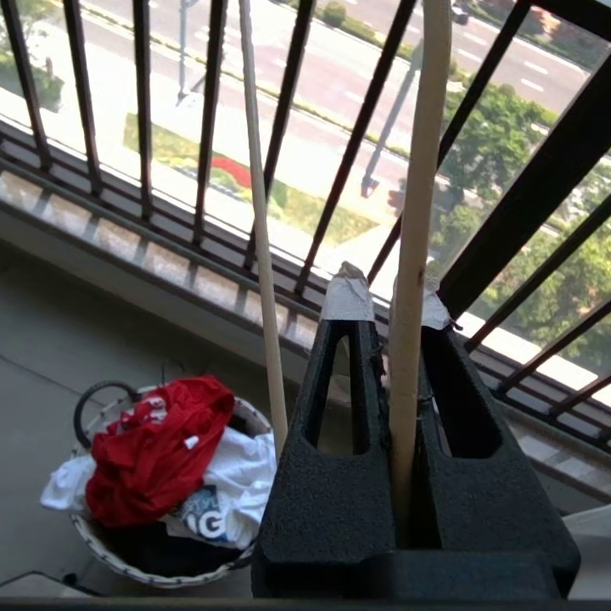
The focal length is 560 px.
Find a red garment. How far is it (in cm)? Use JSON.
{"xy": [148, 476], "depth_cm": 87.0}
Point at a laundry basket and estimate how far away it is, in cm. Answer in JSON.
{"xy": [204, 557], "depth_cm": 91.9}
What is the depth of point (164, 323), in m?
1.44
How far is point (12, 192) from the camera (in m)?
1.23
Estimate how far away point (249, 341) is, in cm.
128.1
